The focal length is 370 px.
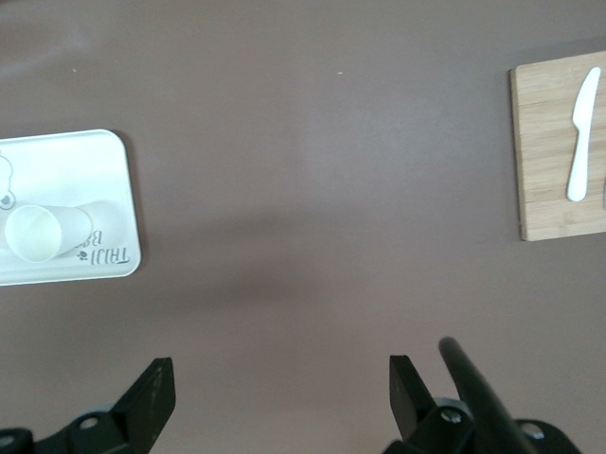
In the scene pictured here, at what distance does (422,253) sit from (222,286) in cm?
30.3

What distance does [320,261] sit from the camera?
54.5 cm

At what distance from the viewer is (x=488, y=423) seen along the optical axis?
9.7 centimetres

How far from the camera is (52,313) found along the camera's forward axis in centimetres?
58.2

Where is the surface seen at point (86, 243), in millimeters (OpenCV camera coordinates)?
(-336, 23, 559)

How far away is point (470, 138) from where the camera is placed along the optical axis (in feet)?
1.669

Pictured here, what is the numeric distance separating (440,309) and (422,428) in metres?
0.484

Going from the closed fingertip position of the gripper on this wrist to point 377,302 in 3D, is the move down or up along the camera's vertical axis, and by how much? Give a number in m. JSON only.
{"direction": "down", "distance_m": 0.051}

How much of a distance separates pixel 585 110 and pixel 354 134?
305 millimetres

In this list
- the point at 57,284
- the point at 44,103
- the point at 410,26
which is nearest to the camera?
the point at 410,26

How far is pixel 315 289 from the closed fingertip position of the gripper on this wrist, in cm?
39.0

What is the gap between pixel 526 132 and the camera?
1.612ft

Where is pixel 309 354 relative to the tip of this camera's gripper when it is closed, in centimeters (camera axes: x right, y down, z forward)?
(1.7, 13.5, 40.4)

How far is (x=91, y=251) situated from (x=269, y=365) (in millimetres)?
327

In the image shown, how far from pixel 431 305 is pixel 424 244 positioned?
0.093 metres

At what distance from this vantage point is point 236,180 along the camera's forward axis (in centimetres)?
53.4

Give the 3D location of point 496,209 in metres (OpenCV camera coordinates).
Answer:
(0.273, -0.027, 0.521)

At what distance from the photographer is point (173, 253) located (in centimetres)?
55.6

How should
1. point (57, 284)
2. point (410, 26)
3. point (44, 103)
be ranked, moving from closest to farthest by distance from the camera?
point (410, 26)
point (44, 103)
point (57, 284)

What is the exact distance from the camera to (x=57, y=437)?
102mm

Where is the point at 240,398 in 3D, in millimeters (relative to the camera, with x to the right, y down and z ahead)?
(-103, 273, 585)

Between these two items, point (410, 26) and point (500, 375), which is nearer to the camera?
point (410, 26)

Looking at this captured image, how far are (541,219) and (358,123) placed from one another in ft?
0.946

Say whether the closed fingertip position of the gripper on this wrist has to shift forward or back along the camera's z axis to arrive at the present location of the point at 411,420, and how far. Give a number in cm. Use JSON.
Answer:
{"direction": "back", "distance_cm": 4.7}

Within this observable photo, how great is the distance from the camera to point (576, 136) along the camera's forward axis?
48.8 cm

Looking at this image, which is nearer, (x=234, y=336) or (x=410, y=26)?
(x=410, y=26)

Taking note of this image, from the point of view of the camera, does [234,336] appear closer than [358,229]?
No
